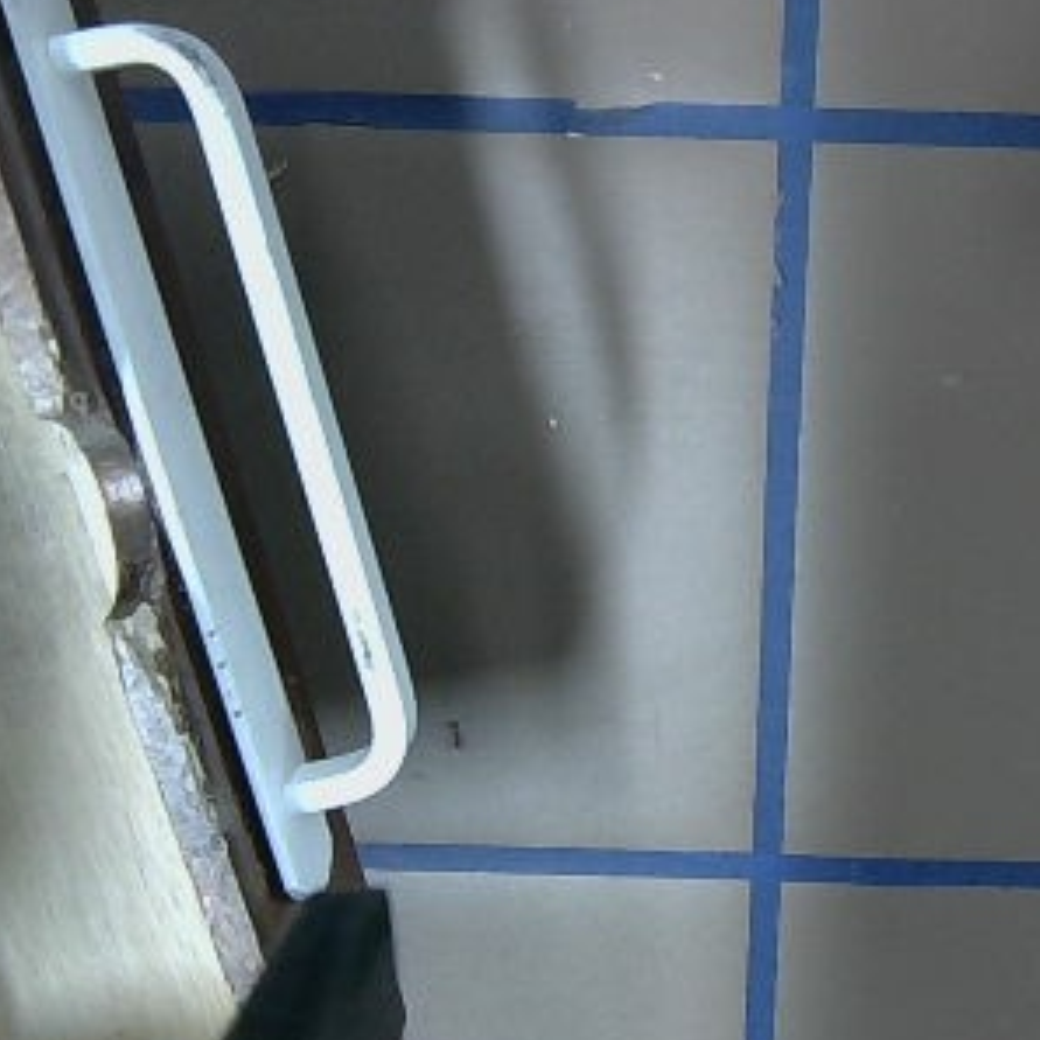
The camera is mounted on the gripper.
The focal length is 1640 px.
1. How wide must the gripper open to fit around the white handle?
About 3.7 cm.
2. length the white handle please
About 16.3 cm.
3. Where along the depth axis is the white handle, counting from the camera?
About 35.2 cm.
